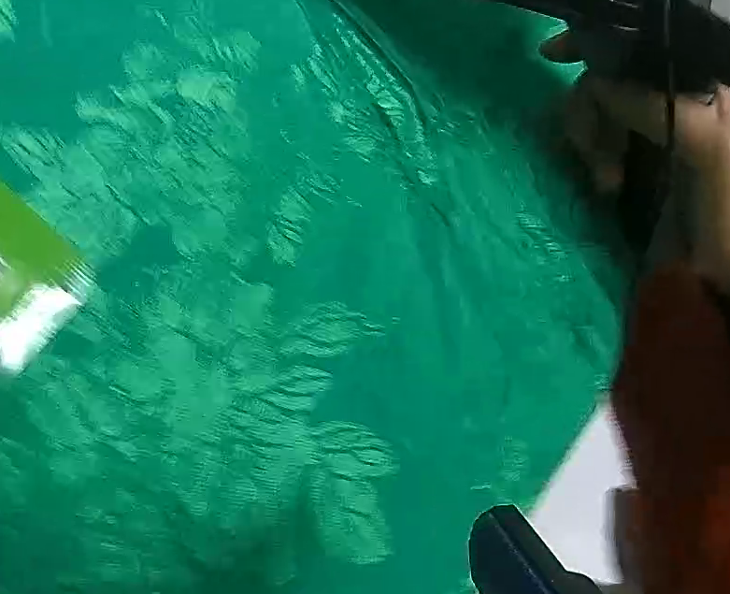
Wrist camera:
Depth comparison between pixel (x=560, y=464) and pixel (x=350, y=244): which is farther? Tell me briefly. Answer: My answer is pixel (x=560, y=464).
How far is pixel (x=350, y=527) located from pixel (x=622, y=320)? In centimeters, please. Tell me briefly. Answer: Best guess: 19.3 cm.
I'd like the distance from the camera to pixel (x=434, y=422). In centimeters, please. Tell me briefly. Answer: Depth: 20.2 cm.
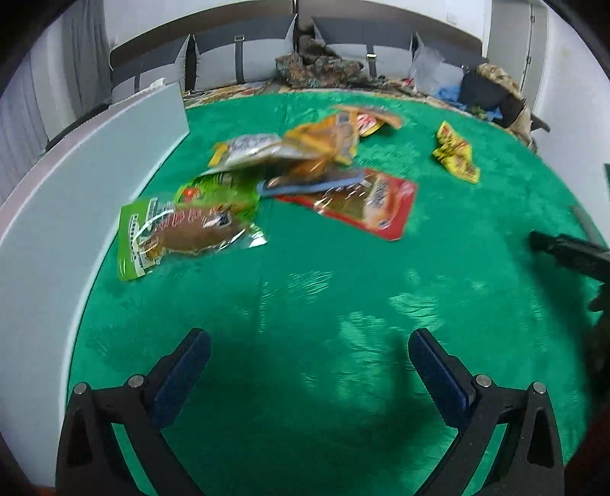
Depth comparison between pixel (x=482, y=198) and pixel (x=413, y=123): which is farther? Tell me briefly. Answer: My answer is pixel (x=413, y=123).
How far is pixel (x=326, y=397) located from pixel (x=134, y=283)? In centimeters, please. Tell me briefly. Answer: Best guess: 15.9 cm.
I'd like the distance from the camera to pixel (x=258, y=354). In centimeters, please. Tell me briefly. Answer: Depth: 12.1 cm.
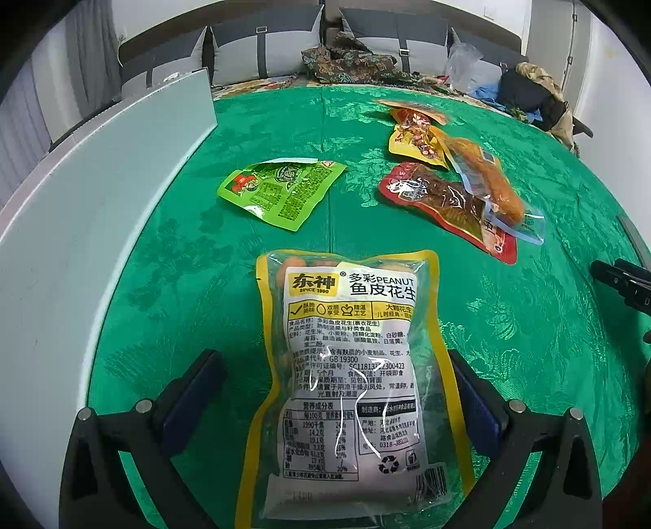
Depth comparison between pixel (x=286, y=261) and pixel (x=389, y=70): which is farther? Tell me briefly. Answer: My answer is pixel (x=389, y=70).
How far is pixel (x=276, y=392) located from pixel (x=347, y=455)? In centimeters, please. Tell me briefly. Answer: Best guess: 4.1 cm.
I'd like the distance from the camera to pixel (x=385, y=315). In centimeters, please. Tell me briefly. Answer: Depth: 10.1 cm.
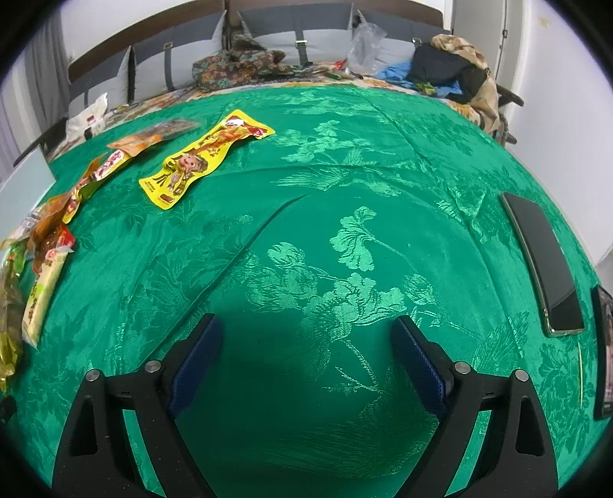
Depth comparison between pixel (x=325, y=131) and pixel (x=431, y=84): which is farther? Tell me briefly. Answer: My answer is pixel (x=431, y=84).
How far is pixel (x=398, y=97) located from pixel (x=392, y=316)? In centimeters, please. Tell me briefly. Answer: Best guess: 49.2 cm.
I'd like the distance from the camera to pixel (x=398, y=97). In centimeters, please. Tell me briefly. Answer: Depth: 40.1 cm.
